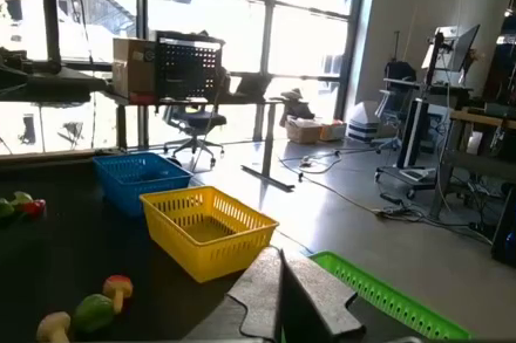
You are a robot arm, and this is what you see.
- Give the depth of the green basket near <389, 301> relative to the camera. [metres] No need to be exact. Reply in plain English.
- 0.34m from the camera.
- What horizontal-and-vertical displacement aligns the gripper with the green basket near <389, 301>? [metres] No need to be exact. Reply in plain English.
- Adjust 0.11m right and 0.15m down.
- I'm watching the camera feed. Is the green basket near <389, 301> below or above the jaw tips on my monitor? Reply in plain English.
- In the picture, the green basket near <389, 301> is below the jaw tips.
